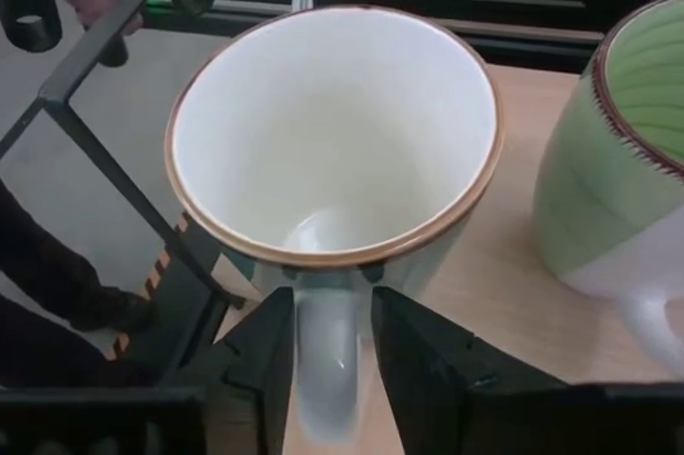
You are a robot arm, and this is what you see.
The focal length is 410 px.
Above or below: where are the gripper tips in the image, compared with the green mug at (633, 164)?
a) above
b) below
b)

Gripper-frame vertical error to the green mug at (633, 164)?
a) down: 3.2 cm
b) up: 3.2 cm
b)

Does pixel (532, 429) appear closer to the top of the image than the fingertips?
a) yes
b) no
b)

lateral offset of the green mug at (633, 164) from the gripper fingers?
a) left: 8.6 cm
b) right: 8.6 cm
b)

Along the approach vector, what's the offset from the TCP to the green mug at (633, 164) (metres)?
0.020 m

